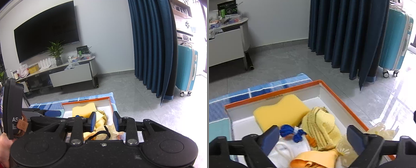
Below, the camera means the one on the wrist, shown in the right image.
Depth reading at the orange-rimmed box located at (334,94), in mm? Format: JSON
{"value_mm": 307}

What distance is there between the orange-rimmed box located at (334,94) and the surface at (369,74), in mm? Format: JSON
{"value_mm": 831}

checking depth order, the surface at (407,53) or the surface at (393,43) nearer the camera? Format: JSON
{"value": "surface at (393,43)"}

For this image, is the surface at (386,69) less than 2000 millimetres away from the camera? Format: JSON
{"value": true}

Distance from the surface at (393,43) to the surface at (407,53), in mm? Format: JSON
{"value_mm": 1172}

